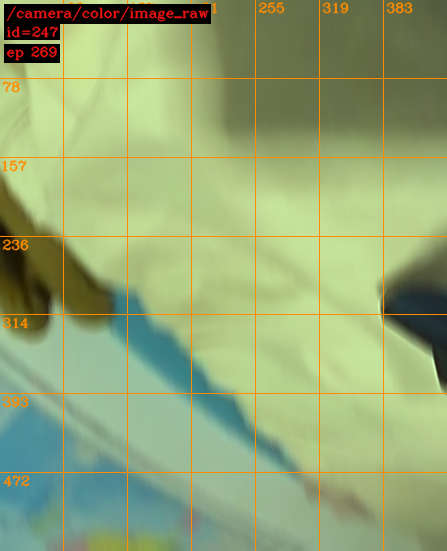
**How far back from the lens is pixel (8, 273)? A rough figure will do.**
Pixel (8, 273) sits 375 millimeters from the camera.

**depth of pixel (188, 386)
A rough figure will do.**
The depth of pixel (188, 386) is 619 millimeters.

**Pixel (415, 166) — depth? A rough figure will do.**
Looking through the camera, pixel (415, 166) is about 95 millimeters away.

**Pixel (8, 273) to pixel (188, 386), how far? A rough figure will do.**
Straight-line distance, pixel (8, 273) to pixel (188, 386): 302 millimeters.

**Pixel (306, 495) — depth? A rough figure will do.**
Measured from the camera, pixel (306, 495) is 770 millimeters away.

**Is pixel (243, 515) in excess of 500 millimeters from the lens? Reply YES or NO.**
YES

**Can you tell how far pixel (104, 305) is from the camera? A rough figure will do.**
In this image, the depth of pixel (104, 305) is roughly 390 millimeters.

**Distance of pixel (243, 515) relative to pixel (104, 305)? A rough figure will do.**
Measured in 3D, the distance from pixel (104, 305) to pixel (243, 515) is 468 millimeters.

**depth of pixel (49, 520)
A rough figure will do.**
The distance between the lens and pixel (49, 520) is 522 millimeters.

